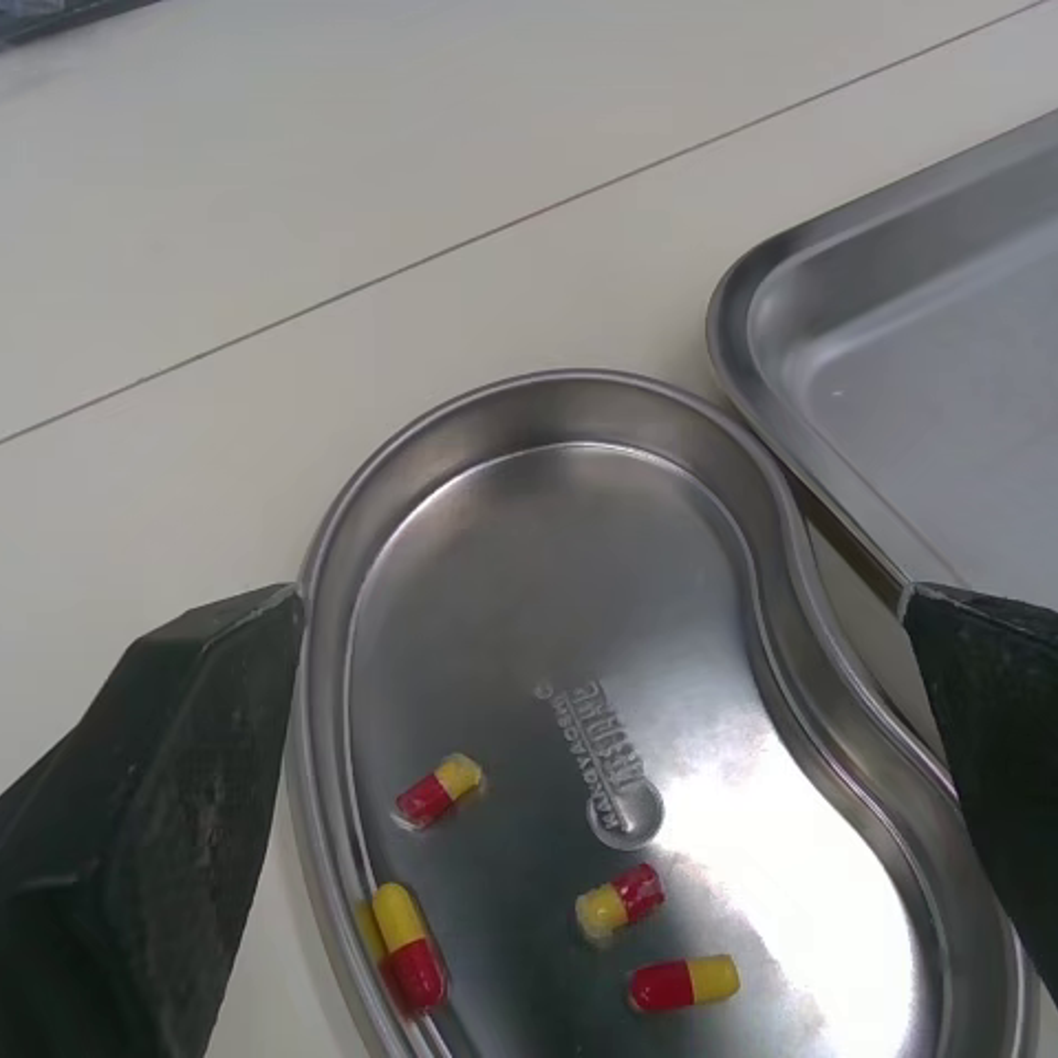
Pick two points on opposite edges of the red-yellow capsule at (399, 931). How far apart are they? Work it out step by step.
Physical size ≈ 2.1 cm
Edge pixels: (380, 886), (432, 1006)
Apparent size = √((432 − 380)² + (1006 − 886)²) = 131 px
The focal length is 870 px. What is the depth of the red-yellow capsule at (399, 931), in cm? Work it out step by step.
Distance = focal length × physical size ÷ apparent size = 870 × 2.1 ÷ 131 = 13.9 cm
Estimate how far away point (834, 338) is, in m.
0.236
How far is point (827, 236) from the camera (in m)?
0.227
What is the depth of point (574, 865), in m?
0.162
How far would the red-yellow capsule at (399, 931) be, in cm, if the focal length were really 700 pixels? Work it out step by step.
Distance = focal length × physical size ÷ apparent size = 700 × 2.1 ÷ 131 = 11.2 cm
